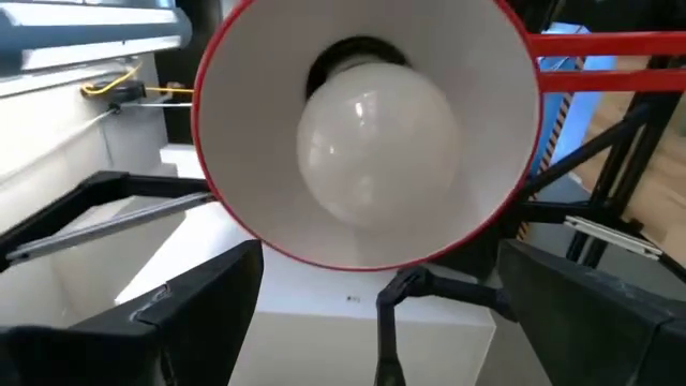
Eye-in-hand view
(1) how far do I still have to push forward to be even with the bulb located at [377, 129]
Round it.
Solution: Close to 0.03m.
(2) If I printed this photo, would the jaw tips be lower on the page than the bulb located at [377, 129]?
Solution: Yes.
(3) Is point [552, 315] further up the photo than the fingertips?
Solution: No.
